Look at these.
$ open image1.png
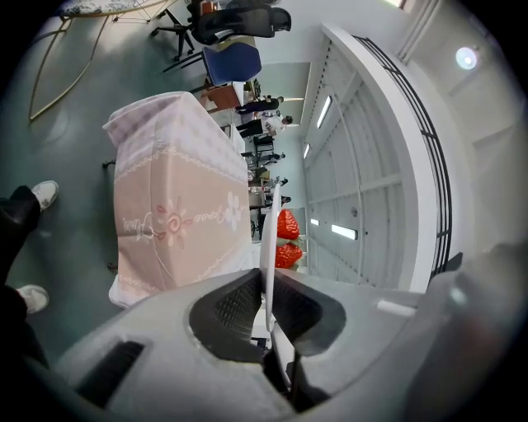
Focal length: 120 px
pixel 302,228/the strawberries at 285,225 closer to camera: strawberries at 285,225
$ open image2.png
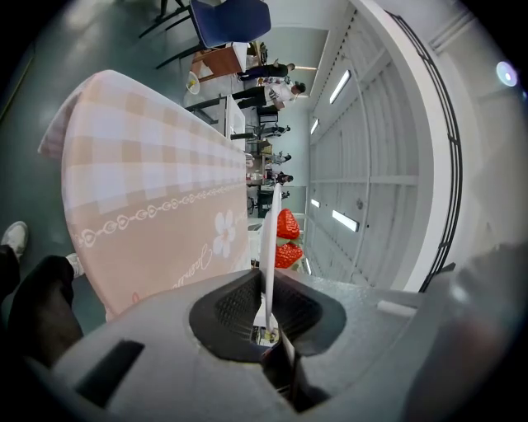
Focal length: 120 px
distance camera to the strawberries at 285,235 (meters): 0.13
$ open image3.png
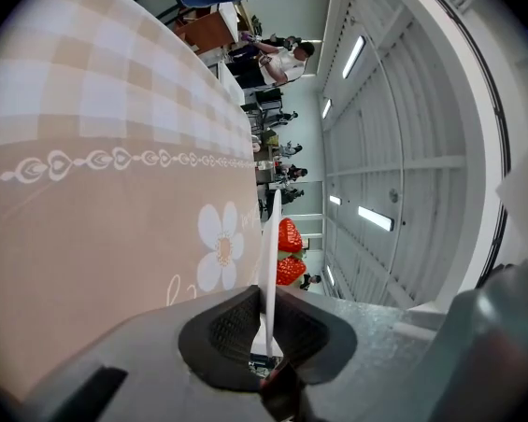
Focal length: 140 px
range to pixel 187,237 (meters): 0.16
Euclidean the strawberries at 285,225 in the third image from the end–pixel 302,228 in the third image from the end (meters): 5.25
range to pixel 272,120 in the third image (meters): 4.63
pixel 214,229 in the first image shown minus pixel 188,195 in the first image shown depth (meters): 0.11
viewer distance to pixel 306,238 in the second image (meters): 5.63
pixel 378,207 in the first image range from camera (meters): 1.75
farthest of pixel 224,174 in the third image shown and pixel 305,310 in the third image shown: pixel 224,174 in the third image shown
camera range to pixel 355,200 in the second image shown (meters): 2.55
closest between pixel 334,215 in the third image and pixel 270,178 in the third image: pixel 270,178 in the third image
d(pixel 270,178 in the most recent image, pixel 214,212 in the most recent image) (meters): 2.94
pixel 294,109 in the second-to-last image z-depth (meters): 4.47
